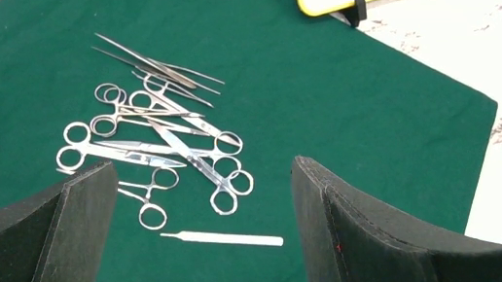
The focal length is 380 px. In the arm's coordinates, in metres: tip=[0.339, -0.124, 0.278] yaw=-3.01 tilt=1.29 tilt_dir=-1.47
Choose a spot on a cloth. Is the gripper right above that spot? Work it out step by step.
Cloth: pixel (316, 89)
Spot straight below the gripper: (185, 238)
Gap right in the image ≈ 0.154 m
Gap up in the image ≈ 0.173 m
Image right, in the arm's axes = (cos(yaw), sin(yaw)) = (cos(-3.01), sin(-3.01)) = (-0.991, -0.131)
Image up, in the arm's axes = (-sin(yaw), cos(yaw)) = (0.131, -0.991)
Move = gap right * image right + gap up * image up = 0.154 * (-0.991, -0.131) + 0.173 * (0.131, -0.991) = (-0.130, -0.192) m
Goal = tip + move = (0.339, -0.124) + (-0.130, -0.192) = (0.209, -0.316) m
Distance to move = sqrt((-0.130)^2 + (-0.192)^2) = 0.232 m
Lined up (within 0.02 m)? 0.232 >= 0.02, so no
